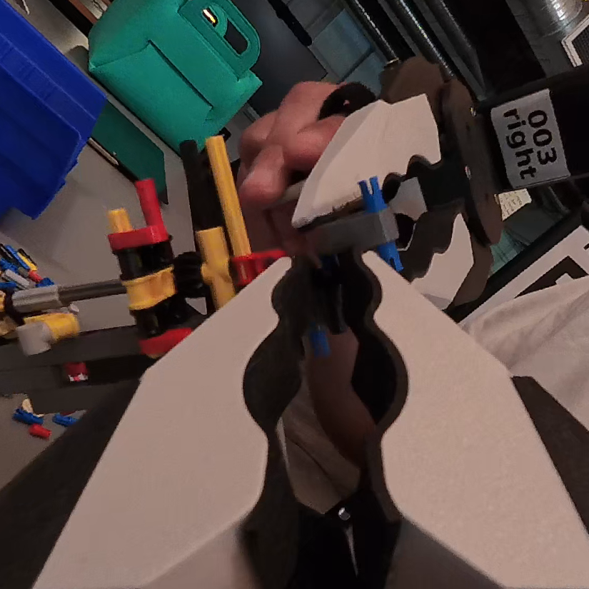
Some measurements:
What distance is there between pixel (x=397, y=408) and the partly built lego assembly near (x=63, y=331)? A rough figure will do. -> Approx. 125 millimeters.
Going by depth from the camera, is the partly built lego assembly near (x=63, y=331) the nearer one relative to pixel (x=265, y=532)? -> Nope.
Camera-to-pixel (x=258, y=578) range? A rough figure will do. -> Approx. 69 millimeters.
